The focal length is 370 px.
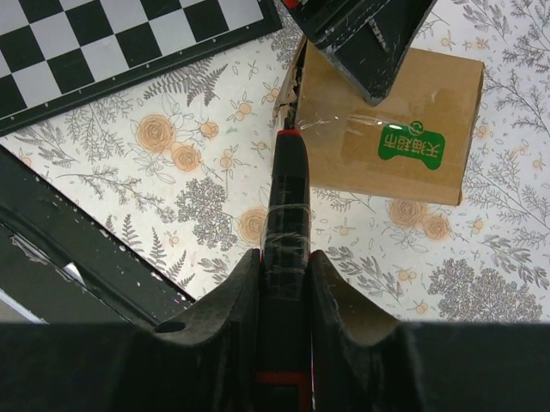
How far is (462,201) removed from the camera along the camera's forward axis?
1.385ft

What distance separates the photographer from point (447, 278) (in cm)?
43.1

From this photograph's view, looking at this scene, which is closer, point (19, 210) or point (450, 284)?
point (19, 210)

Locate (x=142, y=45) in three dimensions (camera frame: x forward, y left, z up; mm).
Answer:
(372, 131, 159)

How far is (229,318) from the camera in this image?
0.078 meters

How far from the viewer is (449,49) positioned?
0.404 metres

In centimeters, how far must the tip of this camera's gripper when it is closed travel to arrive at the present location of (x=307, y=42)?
14.2

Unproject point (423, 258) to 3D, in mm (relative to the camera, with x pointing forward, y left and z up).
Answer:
(427, -174, -62)

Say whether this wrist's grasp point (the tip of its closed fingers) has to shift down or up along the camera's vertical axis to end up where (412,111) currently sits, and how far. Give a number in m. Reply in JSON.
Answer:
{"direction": "up", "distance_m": 0.079}

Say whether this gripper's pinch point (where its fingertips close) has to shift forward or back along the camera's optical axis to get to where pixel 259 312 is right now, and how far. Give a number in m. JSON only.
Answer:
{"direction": "back", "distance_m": 0.066}

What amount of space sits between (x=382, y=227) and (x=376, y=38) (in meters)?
0.273

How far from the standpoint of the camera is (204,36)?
1.224ft

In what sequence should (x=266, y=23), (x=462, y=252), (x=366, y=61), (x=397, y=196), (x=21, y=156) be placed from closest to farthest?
(x=366, y=61)
(x=397, y=196)
(x=266, y=23)
(x=21, y=156)
(x=462, y=252)

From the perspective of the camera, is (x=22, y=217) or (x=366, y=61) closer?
(x=366, y=61)

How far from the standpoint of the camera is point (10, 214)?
40.3 cm

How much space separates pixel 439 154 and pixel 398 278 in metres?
0.231

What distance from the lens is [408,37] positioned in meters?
0.191

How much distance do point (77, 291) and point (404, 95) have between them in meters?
0.384

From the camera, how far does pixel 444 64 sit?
228mm

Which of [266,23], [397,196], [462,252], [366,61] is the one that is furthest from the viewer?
[462,252]

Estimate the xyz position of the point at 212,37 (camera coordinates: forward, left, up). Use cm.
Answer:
(37.3, 6.2, 16.8)

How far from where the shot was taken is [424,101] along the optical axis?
229 mm

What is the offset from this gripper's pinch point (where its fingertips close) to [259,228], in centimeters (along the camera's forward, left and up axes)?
(26.7, 2.2, -0.5)

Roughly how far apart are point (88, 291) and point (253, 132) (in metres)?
0.252
